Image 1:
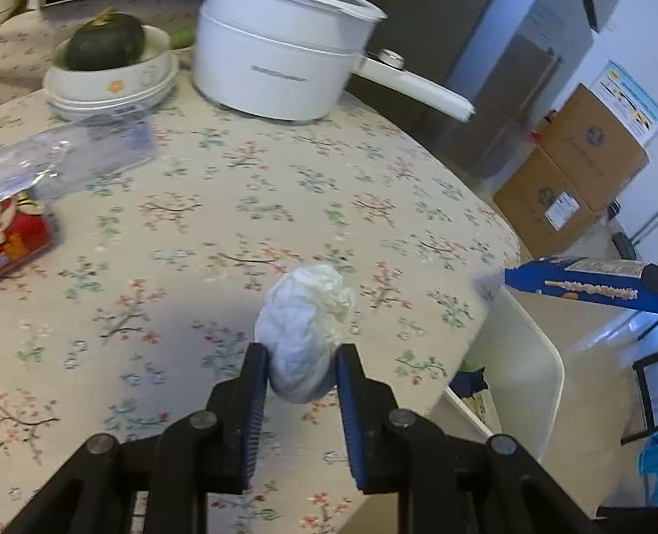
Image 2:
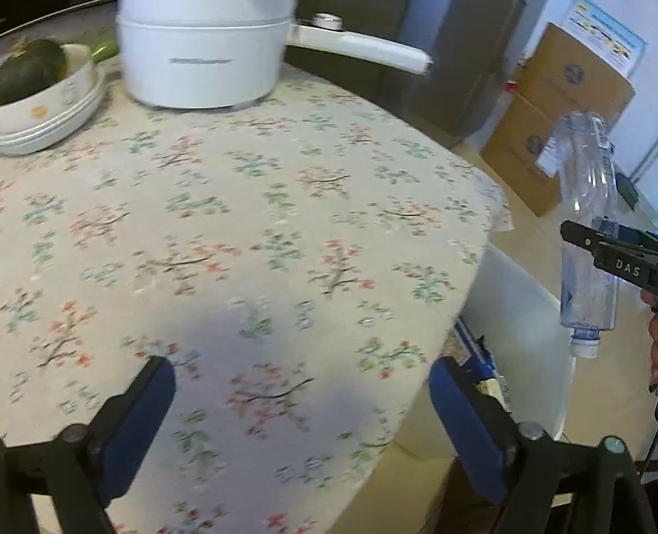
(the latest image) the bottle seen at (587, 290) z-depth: 258 millimeters
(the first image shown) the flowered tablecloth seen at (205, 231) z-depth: 276 millimeters
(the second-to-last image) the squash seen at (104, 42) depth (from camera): 242 millimeters
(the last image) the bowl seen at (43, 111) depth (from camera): 228 millimeters
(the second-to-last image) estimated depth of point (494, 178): 1308 millimeters
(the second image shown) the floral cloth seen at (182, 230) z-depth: 256 millimeters
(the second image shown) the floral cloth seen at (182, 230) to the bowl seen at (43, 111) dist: 215 millimeters
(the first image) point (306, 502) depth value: 182 millimeters
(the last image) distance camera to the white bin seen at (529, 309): 433 millimeters
